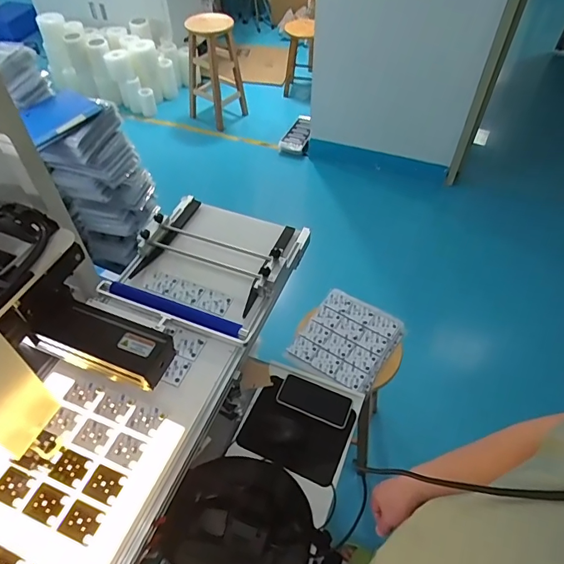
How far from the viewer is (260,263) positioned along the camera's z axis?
1027 millimetres

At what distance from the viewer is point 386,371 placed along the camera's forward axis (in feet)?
3.600

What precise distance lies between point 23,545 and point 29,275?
42.6 centimetres

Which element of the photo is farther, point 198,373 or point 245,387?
point 245,387

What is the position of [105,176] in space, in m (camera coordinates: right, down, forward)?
(-0.704, -0.423, 1.761)

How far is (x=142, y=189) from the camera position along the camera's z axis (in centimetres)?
193.5

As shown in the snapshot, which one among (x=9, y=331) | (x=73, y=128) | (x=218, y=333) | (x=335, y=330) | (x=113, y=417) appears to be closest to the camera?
(x=9, y=331)

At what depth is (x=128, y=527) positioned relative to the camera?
28.08 inches

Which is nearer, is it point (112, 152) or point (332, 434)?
point (332, 434)

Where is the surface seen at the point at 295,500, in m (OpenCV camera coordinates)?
(0.027, 0.426, 0.859)

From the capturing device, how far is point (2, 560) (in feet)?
2.199

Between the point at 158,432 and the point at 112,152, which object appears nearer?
the point at 158,432

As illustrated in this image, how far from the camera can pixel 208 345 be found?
918 mm

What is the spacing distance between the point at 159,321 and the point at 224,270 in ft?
0.636

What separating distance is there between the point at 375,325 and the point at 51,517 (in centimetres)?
84.0

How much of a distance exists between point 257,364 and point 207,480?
0.295 metres

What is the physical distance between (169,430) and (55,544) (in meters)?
0.234

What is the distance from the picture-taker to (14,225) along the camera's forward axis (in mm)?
804

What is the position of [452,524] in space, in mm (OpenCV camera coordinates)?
(133, 189, 343)

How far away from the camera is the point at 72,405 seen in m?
0.835

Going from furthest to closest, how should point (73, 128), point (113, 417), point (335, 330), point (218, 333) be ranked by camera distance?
point (73, 128) > point (335, 330) > point (218, 333) > point (113, 417)

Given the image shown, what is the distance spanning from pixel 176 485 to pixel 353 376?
0.508 metres

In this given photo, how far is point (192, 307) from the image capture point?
97.3 centimetres
